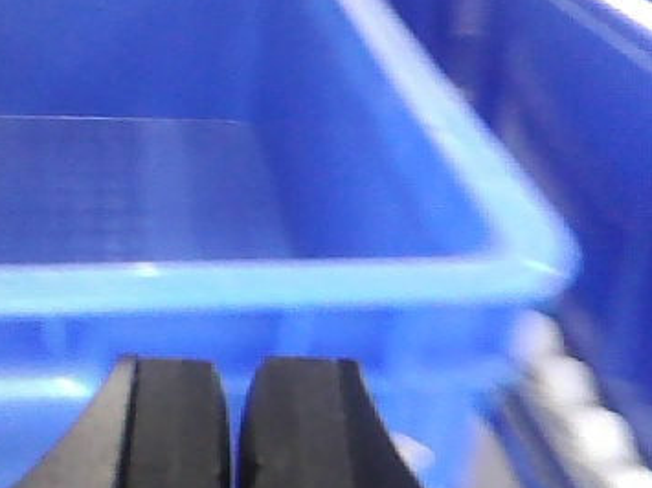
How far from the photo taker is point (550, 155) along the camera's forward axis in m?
0.477

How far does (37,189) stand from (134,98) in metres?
0.109

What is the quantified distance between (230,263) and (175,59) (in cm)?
17.6

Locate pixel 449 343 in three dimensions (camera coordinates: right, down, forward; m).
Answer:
(0.028, 0.023, 0.219)

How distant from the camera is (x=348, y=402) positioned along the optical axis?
0.106 metres

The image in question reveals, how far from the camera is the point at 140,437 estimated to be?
0.096 meters

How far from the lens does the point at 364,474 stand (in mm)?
93

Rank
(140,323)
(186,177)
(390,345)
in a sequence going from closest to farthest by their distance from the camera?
(140,323), (390,345), (186,177)

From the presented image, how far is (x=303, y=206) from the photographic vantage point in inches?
17.97

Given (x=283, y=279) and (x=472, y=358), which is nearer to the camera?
(x=283, y=279)

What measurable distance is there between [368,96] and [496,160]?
9.1 centimetres

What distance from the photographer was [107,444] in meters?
0.090

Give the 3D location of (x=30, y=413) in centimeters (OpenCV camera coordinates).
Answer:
(-6.3, 3.6, 18.8)

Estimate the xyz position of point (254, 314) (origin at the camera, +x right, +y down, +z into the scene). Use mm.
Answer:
(-15, 15, 196)

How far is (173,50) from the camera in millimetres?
576

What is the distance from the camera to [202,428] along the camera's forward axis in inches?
3.89

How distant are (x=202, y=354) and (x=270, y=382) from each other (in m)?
0.093

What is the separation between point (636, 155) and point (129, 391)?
0.336 metres

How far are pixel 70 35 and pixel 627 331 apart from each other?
0.365 meters

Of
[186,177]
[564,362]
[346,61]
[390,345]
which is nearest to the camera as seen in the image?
[390,345]

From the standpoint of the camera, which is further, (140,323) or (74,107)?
(74,107)

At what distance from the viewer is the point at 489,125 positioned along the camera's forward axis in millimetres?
544

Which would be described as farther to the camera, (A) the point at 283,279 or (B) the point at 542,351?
(B) the point at 542,351
